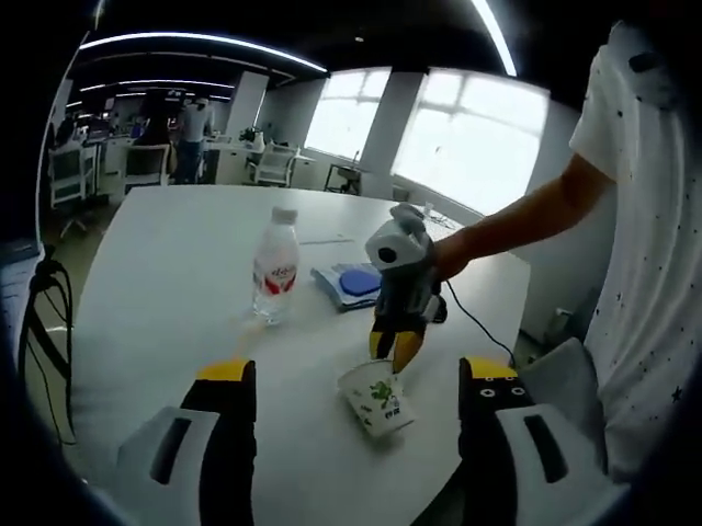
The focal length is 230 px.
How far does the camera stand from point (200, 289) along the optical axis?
0.319 m

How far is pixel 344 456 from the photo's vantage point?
176 millimetres

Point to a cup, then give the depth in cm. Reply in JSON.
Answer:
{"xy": [378, 398], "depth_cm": 20.5}

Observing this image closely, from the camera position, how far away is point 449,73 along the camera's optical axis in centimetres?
218.9

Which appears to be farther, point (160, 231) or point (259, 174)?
point (259, 174)

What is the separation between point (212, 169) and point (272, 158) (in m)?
0.899

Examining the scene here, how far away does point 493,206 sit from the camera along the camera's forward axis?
2177 mm

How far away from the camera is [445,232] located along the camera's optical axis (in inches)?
53.64

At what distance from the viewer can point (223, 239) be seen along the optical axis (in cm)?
48.5

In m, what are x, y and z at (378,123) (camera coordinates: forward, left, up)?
(3.037, -0.321, 2.079)

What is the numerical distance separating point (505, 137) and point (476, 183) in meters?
0.683

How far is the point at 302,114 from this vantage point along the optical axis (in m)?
4.312

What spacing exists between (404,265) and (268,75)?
665.3 centimetres

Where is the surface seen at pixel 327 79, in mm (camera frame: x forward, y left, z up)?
(3739, 643, 3837)

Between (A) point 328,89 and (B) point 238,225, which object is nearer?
(B) point 238,225

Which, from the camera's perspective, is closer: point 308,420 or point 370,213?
point 308,420

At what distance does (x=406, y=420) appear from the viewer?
188 millimetres

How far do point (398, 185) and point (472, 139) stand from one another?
46.28 inches

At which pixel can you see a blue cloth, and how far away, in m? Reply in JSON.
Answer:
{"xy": [354, 282], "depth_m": 0.483}

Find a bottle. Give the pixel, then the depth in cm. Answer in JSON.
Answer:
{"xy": [276, 266], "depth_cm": 27.2}

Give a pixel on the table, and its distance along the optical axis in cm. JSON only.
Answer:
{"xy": [165, 274], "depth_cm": 30.8}
